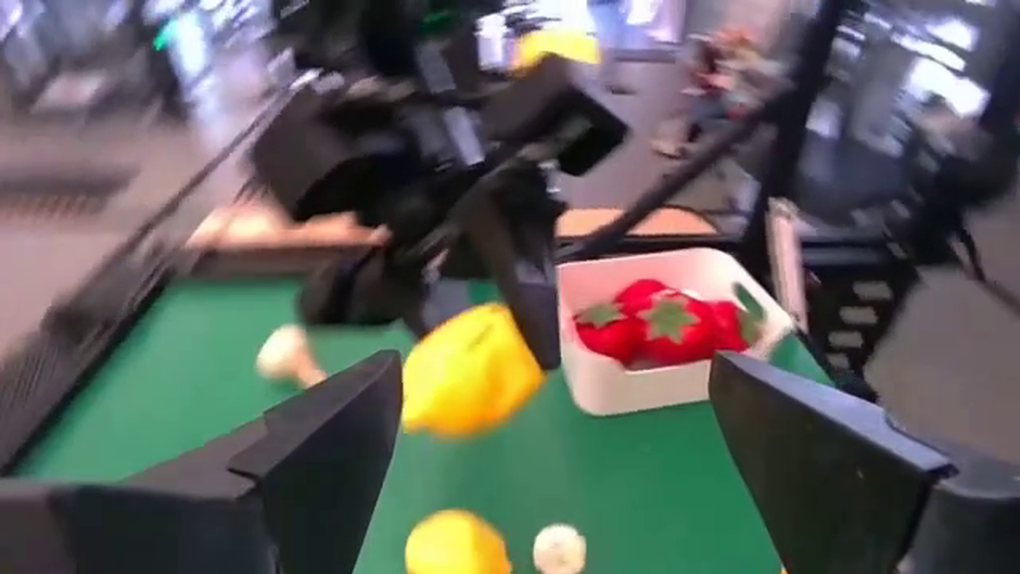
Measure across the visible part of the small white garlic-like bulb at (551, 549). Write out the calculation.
Physical size ≈ 3.5 cm
Edges: (533, 549), (585, 549)
Size in pixels = 585 - 533 = 52 px
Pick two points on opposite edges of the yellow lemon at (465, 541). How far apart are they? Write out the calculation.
Physical size ≈ 6.3 cm
Edges: (407, 541), (502, 541)
Size in pixels = 502 - 407 = 95 px
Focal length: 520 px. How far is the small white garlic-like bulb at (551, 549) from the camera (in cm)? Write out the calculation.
Depth = focal length * physical size / size in pixels = 520 * 3.5 / 52 = 35.0 cm
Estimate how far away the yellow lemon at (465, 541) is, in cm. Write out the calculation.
Depth = focal length * physical size / size in pixels = 520 * 6.3 / 95 = 34.5 cm
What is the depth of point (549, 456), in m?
0.437
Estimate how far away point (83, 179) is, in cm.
288.3
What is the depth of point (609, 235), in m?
0.637
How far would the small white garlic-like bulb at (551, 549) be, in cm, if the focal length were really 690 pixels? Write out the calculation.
Depth = focal length * physical size / size in pixels = 690 * 3.5 / 52 = 46.4 cm
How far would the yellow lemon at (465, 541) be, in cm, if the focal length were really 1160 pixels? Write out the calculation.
Depth = focal length * physical size / size in pixels = 1160 * 6.3 / 95 = 76.9 cm
